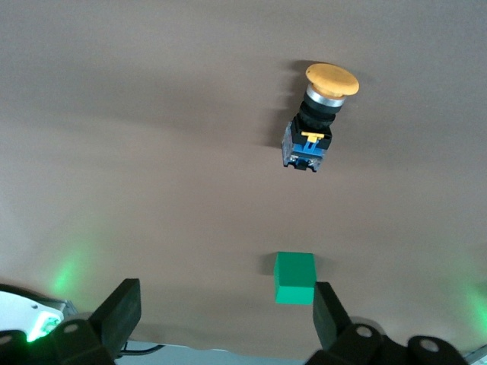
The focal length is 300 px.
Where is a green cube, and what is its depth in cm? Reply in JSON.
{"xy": [294, 271], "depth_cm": 37.8}
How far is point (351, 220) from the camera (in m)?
0.345
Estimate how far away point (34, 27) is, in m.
0.209
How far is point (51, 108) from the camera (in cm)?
25.4
